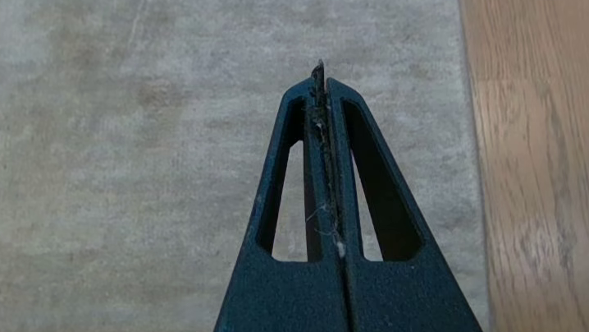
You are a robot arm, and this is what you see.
From where this photo was taken, how far away is pixel (460, 52) in cm? No need to be exact. Don't use digits.
Answer:
seventy-four centimetres
Depth reading at pixel (562, 131) in cm? No need to be exact. Don't use digits.
Answer:
seventy-two centimetres
Measure pixel (460, 52) to pixel (587, 151), straight line. (Unit: cm) No need to be exact. Don't use digits.
Answer:
twenty-one centimetres
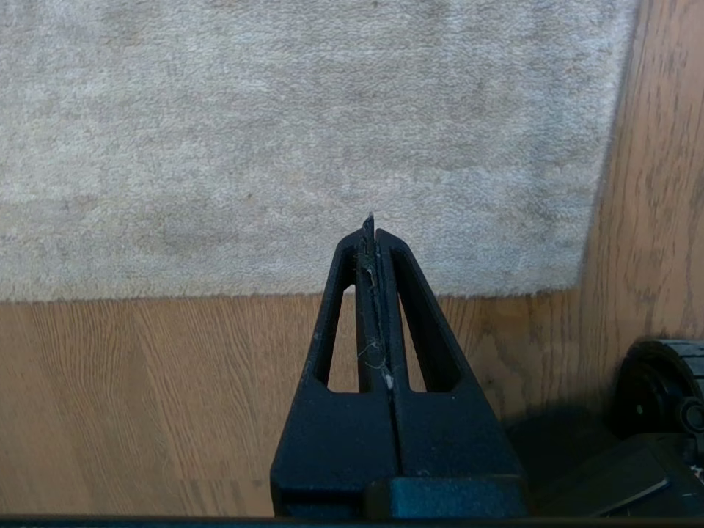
From where this photo was taken, how far away is pixel (177, 418) in cm? No need to be exact. Don't use digits.
Answer:
sixty centimetres
Depth reading at the wheel seen at (696, 381) in cm? No need to be exact. Don't use digits.
Answer:
forty-four centimetres
Measure pixel (463, 240) to the wheel seen at (696, 381), straight line. (Unit: cm) No need to be exact. Don't use digits.
Answer:
twenty-five centimetres
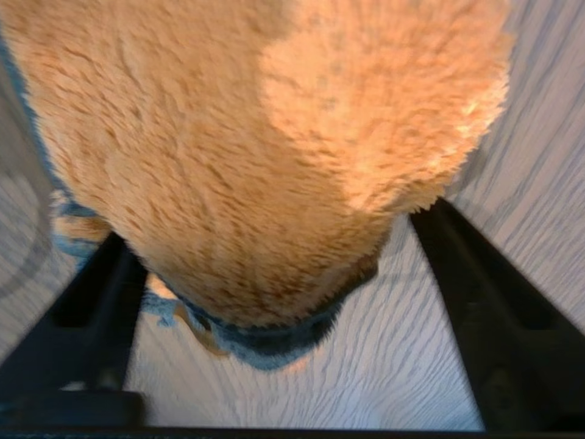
From where this photo was taken, how far away is pixel (420, 309) in cm? No need to be exact. Don't use digits.
Answer:
sixteen centimetres
Depth reading at pixel (561, 130) in cm? No need to be exact. Don't use digits.
Answer:
eleven centimetres
Measure pixel (479, 201) to pixel (568, 239), straight line. (Unit: cm) No need to be exact. Don't use digits.
Answer:
four centimetres
